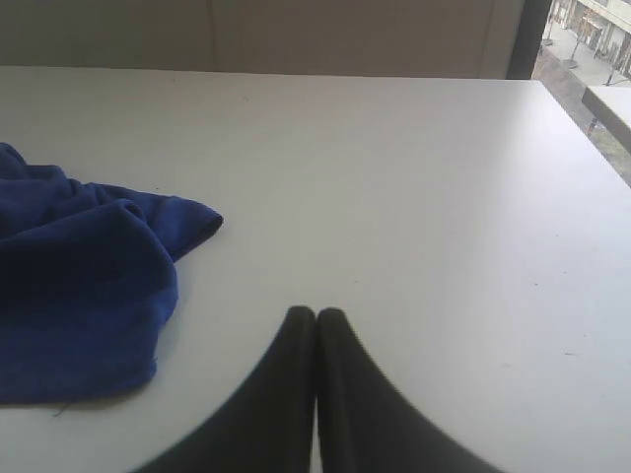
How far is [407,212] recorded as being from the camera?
41.8 cm

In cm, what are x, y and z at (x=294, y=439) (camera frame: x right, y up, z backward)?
(-0.3, -3.0, -6.6)

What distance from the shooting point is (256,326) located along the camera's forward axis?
315 millimetres

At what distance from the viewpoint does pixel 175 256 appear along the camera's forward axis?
0.369 m

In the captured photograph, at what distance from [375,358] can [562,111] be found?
0.432 meters

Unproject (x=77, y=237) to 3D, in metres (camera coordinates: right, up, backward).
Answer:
(-0.156, -0.014, -0.322)

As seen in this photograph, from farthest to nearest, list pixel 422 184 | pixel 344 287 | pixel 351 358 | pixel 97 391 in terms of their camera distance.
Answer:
pixel 422 184
pixel 344 287
pixel 97 391
pixel 351 358

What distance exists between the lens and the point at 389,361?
293 mm

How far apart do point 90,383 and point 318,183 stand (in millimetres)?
255

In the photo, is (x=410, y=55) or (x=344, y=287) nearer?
(x=344, y=287)

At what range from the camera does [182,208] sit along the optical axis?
39.3cm

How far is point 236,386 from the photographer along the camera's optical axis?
27.9 cm

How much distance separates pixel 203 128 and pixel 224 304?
0.280m

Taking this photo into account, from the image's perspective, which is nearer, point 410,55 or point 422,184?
point 422,184

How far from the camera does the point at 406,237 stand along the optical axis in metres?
0.389

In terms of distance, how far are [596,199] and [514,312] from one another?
0.175m

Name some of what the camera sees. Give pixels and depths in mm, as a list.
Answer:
- blue towel [79, 297]: 325 mm

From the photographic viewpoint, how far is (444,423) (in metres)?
0.263
